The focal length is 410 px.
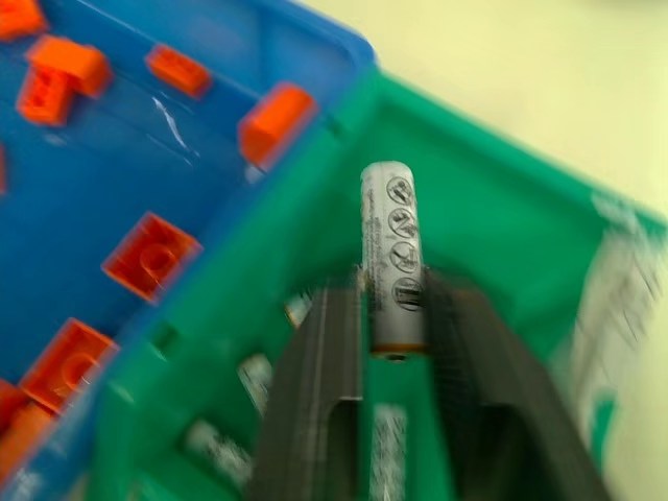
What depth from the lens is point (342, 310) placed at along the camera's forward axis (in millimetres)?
75

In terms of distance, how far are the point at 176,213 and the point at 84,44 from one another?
0.405 feet

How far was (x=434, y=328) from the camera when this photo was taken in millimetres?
83

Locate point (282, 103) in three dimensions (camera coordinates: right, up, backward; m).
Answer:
(-0.022, 0.069, -0.192)

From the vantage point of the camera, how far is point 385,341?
3.55 inches

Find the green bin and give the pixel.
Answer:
(492, 224)

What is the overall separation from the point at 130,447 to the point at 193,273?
52 millimetres

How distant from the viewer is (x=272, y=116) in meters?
0.189

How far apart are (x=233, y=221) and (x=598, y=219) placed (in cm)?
12.4

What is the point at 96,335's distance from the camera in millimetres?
166

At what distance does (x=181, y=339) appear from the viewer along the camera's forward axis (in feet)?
0.378

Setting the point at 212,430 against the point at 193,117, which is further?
the point at 193,117

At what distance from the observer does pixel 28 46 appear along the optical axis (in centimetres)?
23.2

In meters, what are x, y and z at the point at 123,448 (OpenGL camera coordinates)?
(-0.056, -0.054, -0.112)

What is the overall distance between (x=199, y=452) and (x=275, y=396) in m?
0.103

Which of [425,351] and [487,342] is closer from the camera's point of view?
[487,342]

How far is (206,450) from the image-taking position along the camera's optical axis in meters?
0.145

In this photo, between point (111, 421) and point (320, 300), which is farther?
point (111, 421)
